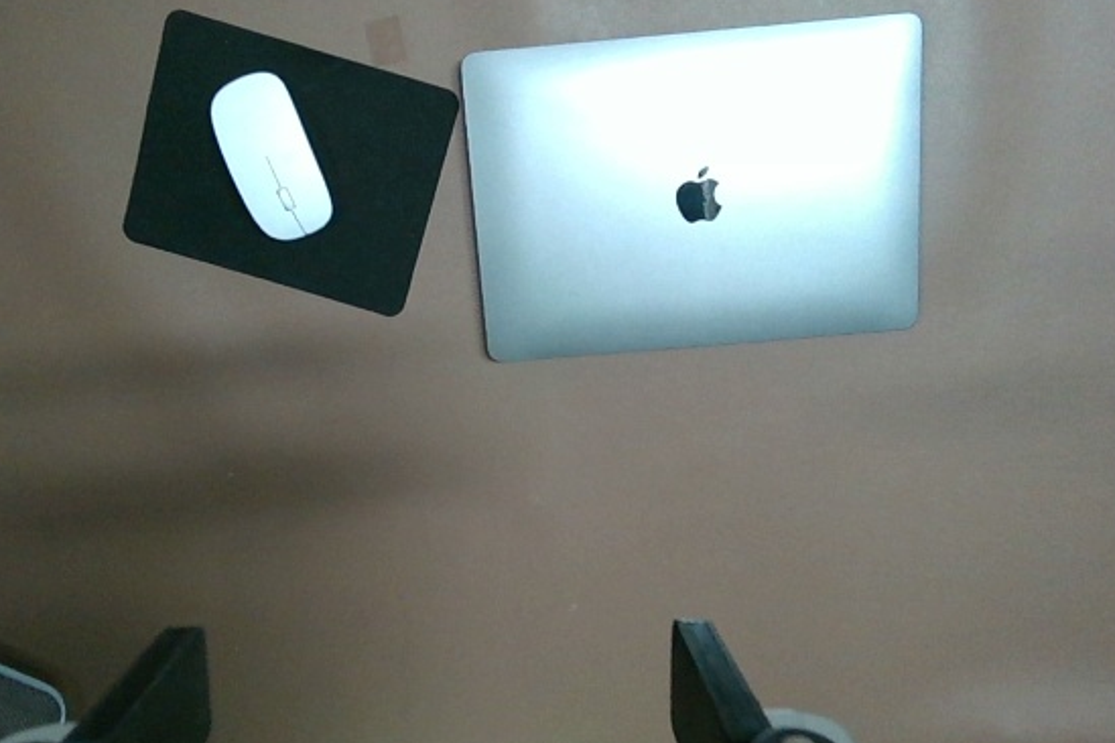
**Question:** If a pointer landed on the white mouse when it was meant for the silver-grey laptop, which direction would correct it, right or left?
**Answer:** right

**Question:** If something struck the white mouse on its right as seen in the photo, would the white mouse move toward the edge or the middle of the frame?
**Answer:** the edge

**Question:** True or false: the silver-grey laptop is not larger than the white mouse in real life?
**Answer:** false

